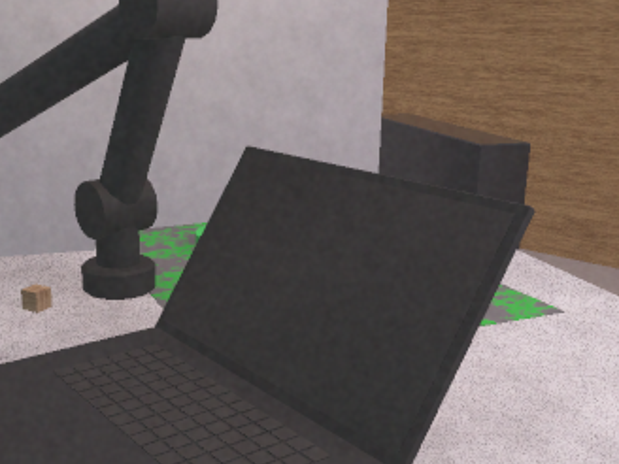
Ranking the laptop at 248,376 and the spot at 438,397 by distance from the camera, which comes out farther?
the laptop at 248,376
Please identify which of the spot at 385,323 and the spot at 280,208 is nearest the camera.
the spot at 385,323
what is distance of the spot at 40,393 to the camera
Measure in cm. A rough figure will do. Write numbers in words.
sixty-nine centimetres
what depth is the spot at 108,174 at
Measure in cm. A rough figure will do. Write numbers in words.
ninety-two centimetres
which of the spot at 316,138 and the spot at 487,357 does the camera see from farther away
the spot at 316,138
